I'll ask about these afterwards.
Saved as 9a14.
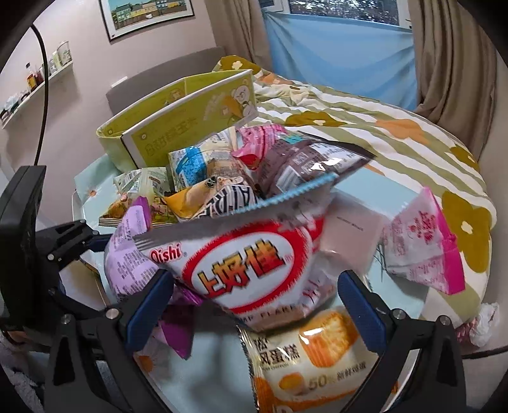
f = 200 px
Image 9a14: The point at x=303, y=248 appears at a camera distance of 11 cm.
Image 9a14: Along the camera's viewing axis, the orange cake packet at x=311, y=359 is 10 cm out.
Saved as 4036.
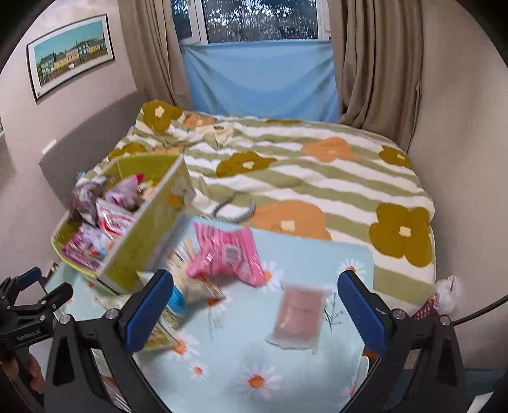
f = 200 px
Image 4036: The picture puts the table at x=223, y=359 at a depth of 23 cm.
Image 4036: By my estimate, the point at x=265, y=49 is 102 cm from the camera.
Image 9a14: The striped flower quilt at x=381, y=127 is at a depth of 63 cm.
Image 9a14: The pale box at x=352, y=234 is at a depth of 16 cm.
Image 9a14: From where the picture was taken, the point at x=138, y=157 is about 24 cm away.
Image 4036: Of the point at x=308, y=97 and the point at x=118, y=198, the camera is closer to the point at x=118, y=198.
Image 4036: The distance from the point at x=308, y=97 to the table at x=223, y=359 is 156 cm.
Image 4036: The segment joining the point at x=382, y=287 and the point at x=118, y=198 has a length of 69 cm.
